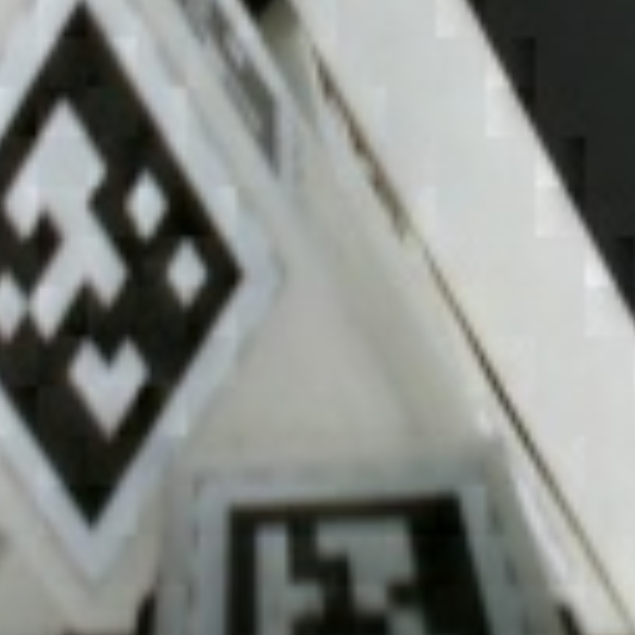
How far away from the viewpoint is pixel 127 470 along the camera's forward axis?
0.092 m

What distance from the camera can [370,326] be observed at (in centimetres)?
9.6

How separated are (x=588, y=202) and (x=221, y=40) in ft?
0.383

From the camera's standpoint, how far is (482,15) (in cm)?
18.5

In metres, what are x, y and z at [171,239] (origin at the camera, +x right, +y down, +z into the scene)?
(-0.013, -0.004, 0.088)

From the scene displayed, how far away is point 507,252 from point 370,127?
2.7 centimetres

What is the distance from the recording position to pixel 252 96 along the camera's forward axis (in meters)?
0.097

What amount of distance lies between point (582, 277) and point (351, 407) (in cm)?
8.6

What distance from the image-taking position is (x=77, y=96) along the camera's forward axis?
8.5 cm

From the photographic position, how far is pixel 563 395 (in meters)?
0.172

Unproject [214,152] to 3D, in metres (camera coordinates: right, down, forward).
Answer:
(-0.009, -0.008, 0.087)

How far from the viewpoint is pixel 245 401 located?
0.300 ft

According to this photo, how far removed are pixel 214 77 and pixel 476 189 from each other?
8.4 centimetres

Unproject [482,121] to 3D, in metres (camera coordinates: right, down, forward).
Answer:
(0.027, -0.018, 0.161)

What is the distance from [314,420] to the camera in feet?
0.303

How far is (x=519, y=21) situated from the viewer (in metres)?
0.186
